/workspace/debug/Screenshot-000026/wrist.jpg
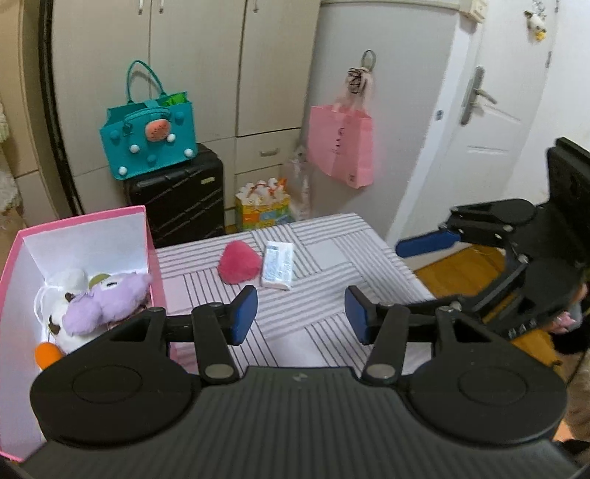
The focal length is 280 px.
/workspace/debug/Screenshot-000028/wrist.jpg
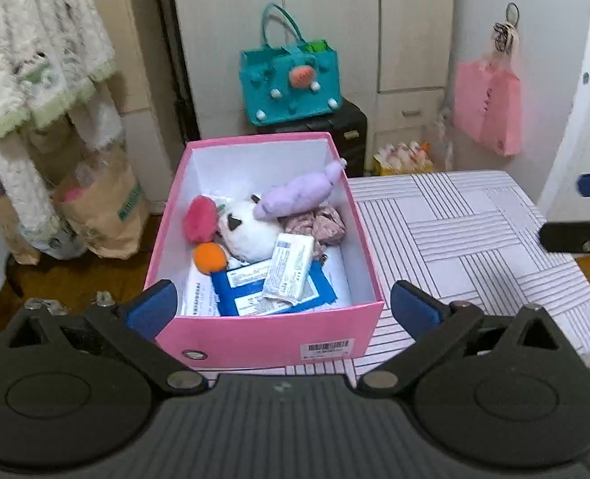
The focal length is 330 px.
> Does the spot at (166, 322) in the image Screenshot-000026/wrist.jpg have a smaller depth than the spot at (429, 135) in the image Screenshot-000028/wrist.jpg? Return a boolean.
true
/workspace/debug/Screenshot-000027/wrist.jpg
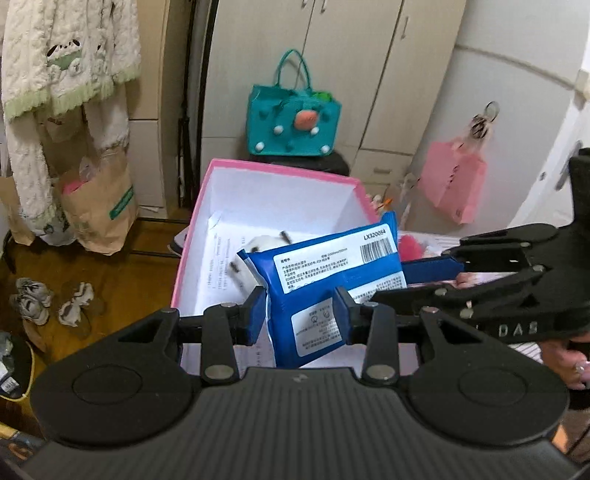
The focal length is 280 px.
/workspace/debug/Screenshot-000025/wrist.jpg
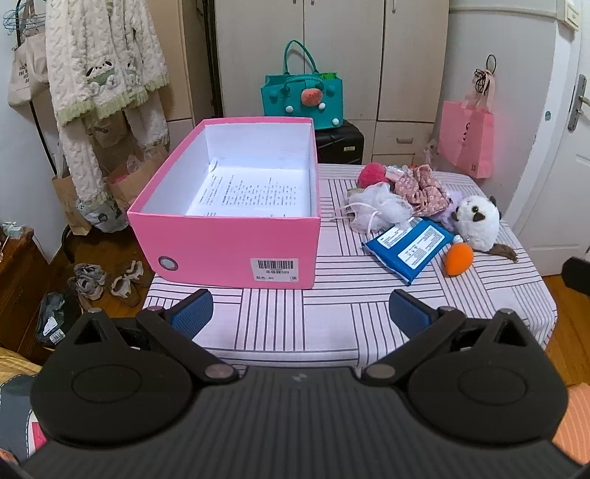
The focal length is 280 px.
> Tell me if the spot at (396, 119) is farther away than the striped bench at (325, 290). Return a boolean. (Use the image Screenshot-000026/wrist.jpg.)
true
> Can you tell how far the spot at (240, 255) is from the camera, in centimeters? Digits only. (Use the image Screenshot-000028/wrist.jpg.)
41.0
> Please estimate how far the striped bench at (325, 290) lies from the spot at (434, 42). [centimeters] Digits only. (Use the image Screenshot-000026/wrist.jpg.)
75.8
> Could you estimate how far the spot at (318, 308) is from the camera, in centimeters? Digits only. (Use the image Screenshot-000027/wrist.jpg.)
16.1
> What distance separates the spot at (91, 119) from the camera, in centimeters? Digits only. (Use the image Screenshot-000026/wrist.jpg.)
68.3
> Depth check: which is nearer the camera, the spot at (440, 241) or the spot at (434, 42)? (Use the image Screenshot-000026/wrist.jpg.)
spot at (440, 241)
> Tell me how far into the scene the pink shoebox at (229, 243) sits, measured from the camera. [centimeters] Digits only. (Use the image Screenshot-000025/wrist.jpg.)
26.6
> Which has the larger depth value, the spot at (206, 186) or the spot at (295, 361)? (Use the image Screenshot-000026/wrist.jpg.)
spot at (206, 186)
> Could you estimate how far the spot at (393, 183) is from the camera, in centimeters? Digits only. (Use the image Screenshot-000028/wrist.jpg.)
54.5
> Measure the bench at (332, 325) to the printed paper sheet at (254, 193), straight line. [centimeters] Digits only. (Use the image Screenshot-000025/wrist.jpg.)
26.7
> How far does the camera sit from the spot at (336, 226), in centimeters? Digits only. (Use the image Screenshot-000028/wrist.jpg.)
39.5
